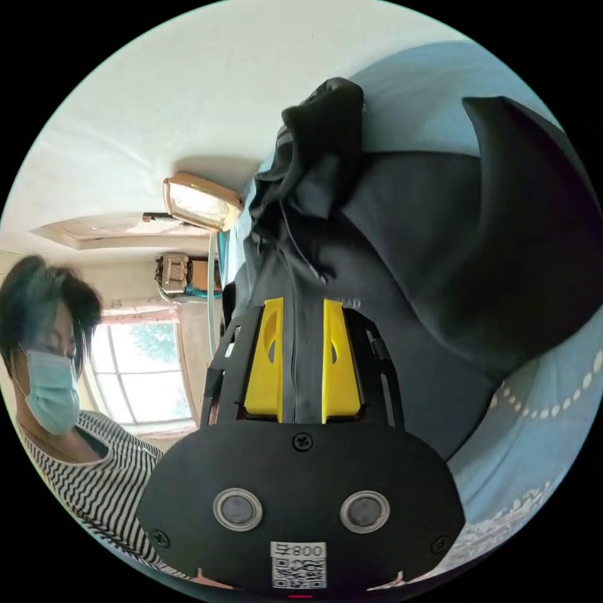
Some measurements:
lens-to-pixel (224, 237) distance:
779 mm
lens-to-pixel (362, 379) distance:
69 mm
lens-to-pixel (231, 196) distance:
525 mm
